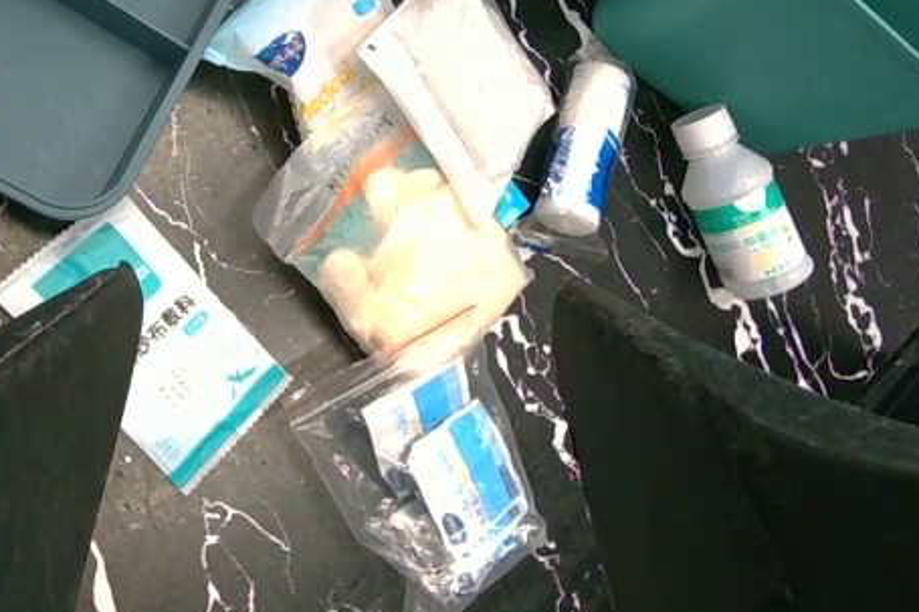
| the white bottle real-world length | 10 cm |
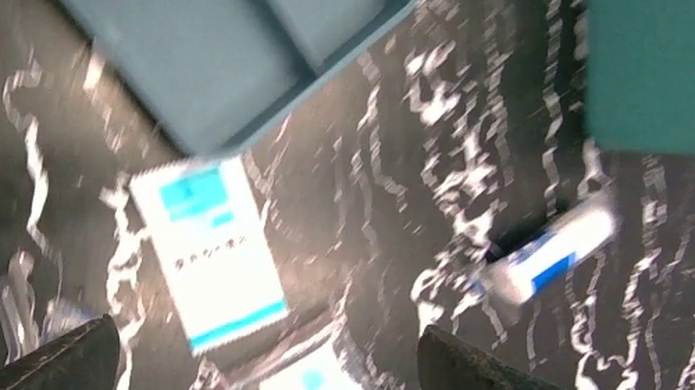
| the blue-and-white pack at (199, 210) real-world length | 10 cm |
